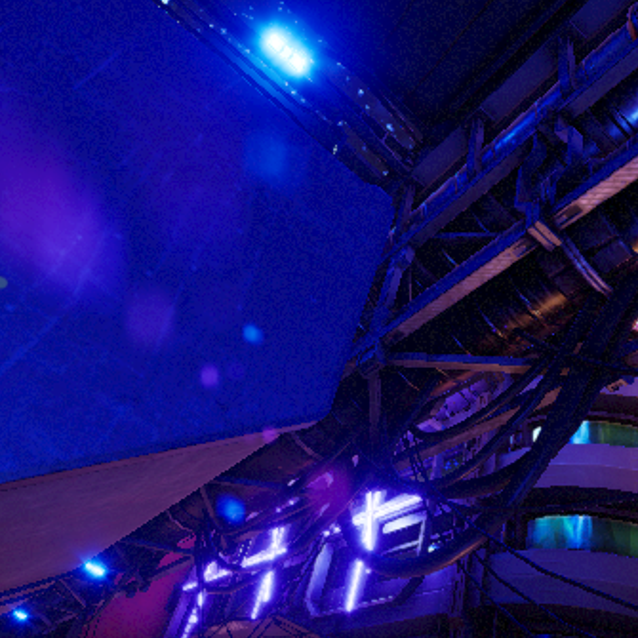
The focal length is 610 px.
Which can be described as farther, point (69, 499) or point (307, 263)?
point (307, 263)

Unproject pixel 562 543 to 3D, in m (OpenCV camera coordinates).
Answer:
(5.59, 5.32, 14.35)

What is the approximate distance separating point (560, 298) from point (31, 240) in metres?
5.63

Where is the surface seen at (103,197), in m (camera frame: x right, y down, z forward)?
(-1.42, -0.77, 3.99)

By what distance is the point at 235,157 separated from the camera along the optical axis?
5037 mm

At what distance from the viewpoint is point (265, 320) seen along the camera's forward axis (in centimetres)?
431

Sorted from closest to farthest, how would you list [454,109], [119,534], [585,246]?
[119,534] < [585,246] < [454,109]

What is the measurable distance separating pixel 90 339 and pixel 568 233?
512 centimetres

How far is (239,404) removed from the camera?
3.78 m

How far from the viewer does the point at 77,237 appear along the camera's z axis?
12.1 ft

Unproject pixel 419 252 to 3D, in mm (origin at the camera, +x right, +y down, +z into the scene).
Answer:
(1565, -987, 10495)

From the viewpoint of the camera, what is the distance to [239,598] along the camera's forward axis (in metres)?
22.5

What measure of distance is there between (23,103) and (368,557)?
18.6ft

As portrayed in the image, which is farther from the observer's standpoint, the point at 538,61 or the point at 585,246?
the point at 538,61

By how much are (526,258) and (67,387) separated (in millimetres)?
5522

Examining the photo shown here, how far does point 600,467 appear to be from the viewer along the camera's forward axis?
48.7 feet

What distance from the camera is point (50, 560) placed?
6124mm

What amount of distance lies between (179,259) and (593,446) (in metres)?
14.0

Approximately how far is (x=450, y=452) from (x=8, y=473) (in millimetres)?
17905

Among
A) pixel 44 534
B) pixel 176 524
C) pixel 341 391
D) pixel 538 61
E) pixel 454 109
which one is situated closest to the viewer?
pixel 44 534

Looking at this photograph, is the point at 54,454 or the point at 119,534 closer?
the point at 54,454

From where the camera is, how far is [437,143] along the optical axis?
1106cm

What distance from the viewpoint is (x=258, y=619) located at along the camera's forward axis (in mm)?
12008
